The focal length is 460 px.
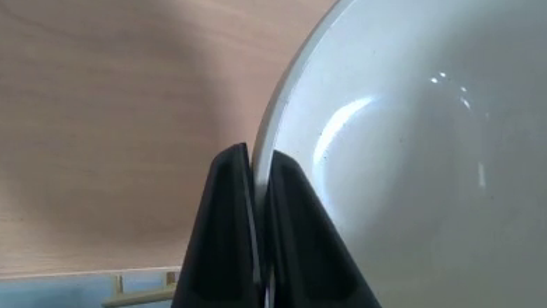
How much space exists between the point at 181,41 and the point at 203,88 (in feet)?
0.09

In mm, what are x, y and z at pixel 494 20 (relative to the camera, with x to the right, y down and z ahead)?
(68, -41, 152)

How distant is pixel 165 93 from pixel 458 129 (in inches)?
4.98

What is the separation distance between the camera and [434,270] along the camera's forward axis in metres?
0.17

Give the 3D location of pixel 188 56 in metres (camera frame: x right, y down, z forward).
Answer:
(-0.045, -0.050, 0.233)

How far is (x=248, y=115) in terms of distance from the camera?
24.8 centimetres

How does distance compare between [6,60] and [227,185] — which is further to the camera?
[6,60]

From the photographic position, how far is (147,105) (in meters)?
0.20

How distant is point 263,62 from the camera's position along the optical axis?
0.901 ft

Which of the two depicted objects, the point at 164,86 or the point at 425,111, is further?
the point at 164,86

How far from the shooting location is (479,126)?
0.566ft

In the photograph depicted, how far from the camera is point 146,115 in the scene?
202mm

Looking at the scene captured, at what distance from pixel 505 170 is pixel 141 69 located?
156 mm

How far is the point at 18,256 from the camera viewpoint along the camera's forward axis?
5.64 inches

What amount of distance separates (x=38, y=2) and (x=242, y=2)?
0.13 metres

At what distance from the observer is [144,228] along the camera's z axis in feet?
0.59

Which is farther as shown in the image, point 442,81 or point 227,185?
point 442,81
